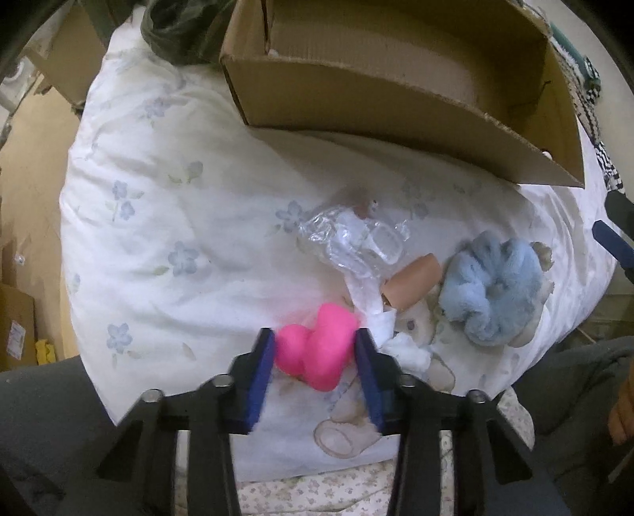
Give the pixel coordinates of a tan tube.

<412, 282>

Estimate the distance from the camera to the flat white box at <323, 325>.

flat white box not found

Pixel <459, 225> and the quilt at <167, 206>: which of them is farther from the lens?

pixel <459, 225>

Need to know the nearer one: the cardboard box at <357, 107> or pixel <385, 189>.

the cardboard box at <357, 107>

